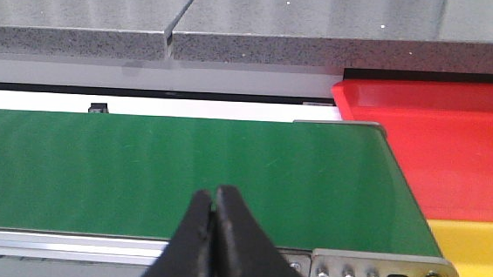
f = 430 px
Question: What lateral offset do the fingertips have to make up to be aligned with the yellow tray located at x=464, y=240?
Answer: right by 0.185 metres

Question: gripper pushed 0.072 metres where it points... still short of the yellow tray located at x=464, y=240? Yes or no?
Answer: yes

